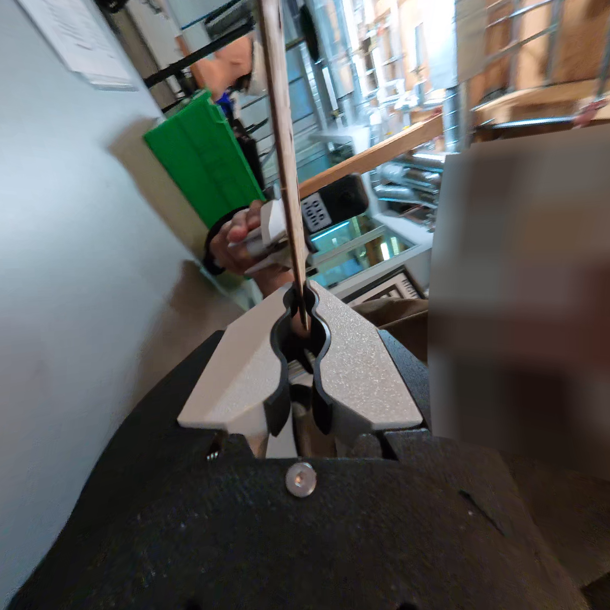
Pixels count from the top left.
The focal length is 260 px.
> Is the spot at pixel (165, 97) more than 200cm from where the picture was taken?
yep
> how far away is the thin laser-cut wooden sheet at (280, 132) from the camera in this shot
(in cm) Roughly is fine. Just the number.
8
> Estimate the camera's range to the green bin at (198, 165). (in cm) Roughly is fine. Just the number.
35
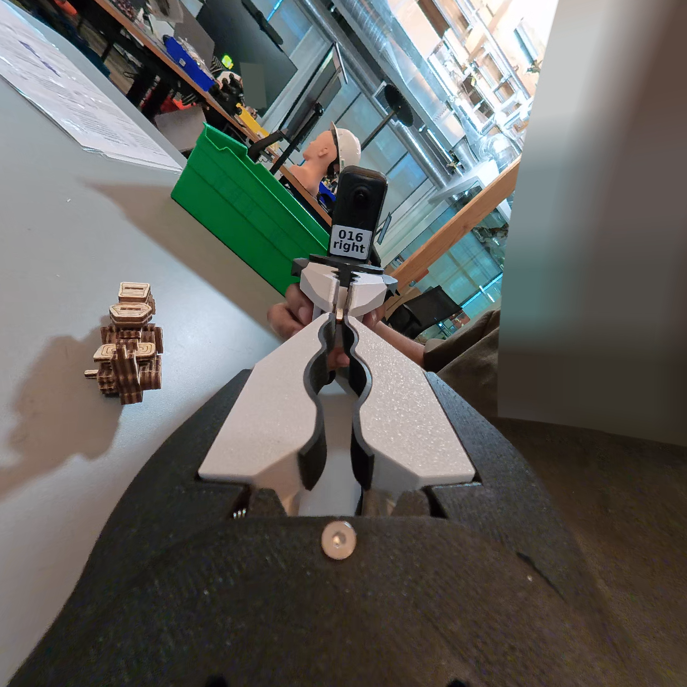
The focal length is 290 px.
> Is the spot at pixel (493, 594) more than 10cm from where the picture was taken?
nope
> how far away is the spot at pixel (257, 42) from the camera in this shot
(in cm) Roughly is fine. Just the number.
470
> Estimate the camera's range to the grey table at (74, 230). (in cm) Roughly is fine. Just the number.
22
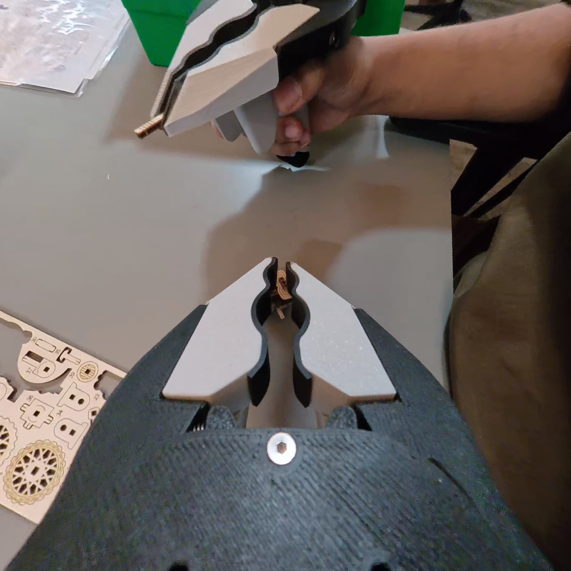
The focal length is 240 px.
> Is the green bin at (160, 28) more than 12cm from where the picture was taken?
yep
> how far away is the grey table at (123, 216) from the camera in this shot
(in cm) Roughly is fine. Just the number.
22
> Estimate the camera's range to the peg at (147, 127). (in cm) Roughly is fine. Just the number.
11
